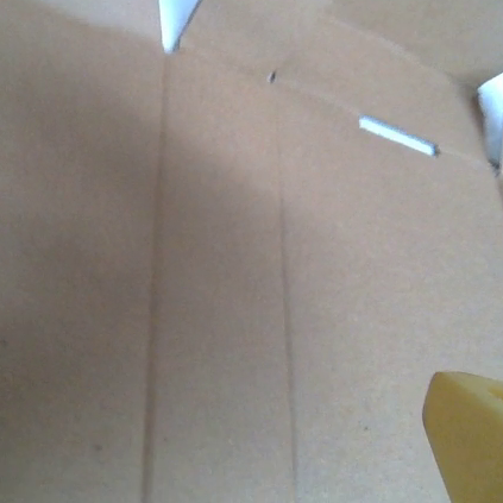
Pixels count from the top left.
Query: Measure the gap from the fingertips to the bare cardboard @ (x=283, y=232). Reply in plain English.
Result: 98 mm from the fingertips.
